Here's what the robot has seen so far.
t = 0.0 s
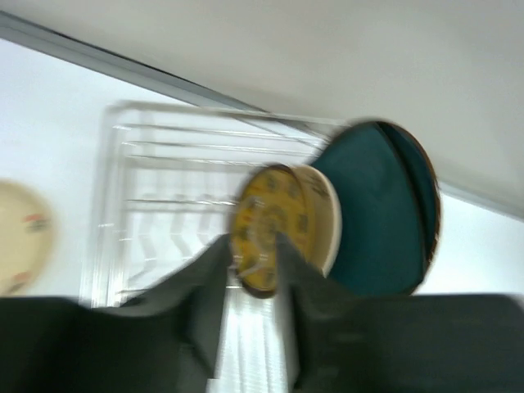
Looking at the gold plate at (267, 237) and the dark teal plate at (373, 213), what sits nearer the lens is the dark teal plate.
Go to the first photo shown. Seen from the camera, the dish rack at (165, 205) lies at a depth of 42.3 centimetres.
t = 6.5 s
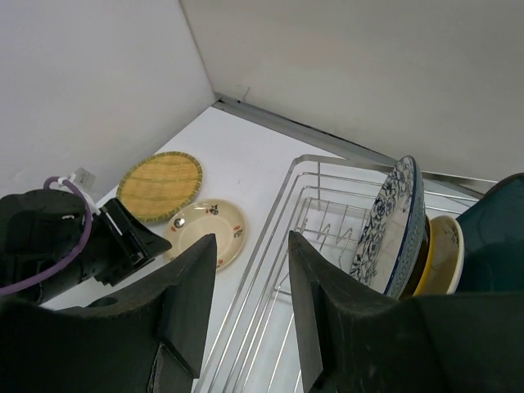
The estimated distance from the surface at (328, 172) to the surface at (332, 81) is 16.1 centimetres.
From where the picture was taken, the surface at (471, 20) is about 37.4 centimetres away.
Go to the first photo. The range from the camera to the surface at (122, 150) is 43.7 centimetres.
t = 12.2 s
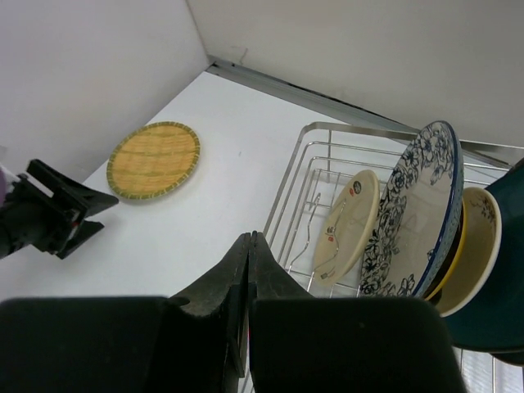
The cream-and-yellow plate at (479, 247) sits 29.1 centimetres from the camera.
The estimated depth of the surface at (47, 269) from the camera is 51.6 centimetres.
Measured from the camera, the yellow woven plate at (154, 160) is 59.4 centimetres away.
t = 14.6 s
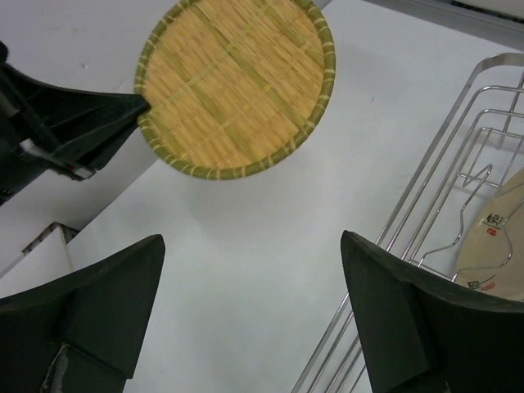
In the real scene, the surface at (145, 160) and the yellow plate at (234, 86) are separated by 43.4 centimetres, point to point.
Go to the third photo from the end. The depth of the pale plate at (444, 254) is 32.9 centimetres.
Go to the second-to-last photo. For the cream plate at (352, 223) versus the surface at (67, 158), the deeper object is the surface at (67, 158).
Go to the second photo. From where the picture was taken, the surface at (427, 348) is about 3.1 centimetres away.
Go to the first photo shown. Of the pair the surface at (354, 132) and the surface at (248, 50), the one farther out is the surface at (248, 50).
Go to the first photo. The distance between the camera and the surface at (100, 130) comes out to 44.0 centimetres.
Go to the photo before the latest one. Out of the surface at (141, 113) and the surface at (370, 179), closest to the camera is the surface at (370, 179).
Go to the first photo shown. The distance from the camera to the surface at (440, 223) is 25.9 centimetres.
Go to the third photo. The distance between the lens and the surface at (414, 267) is 29.1 centimetres.
